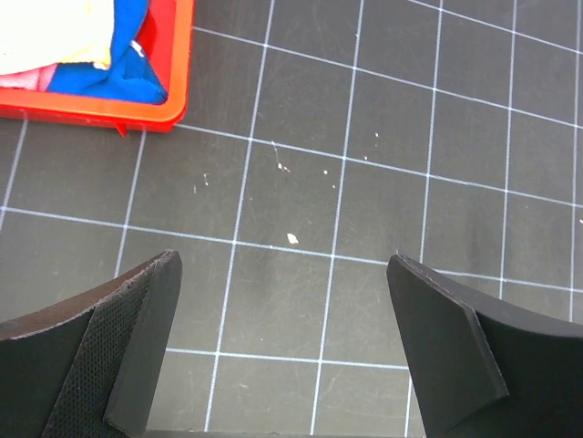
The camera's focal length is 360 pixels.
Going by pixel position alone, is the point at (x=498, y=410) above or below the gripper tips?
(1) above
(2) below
2
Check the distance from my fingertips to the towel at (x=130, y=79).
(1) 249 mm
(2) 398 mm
1
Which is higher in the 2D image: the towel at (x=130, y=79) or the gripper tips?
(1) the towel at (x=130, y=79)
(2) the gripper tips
1
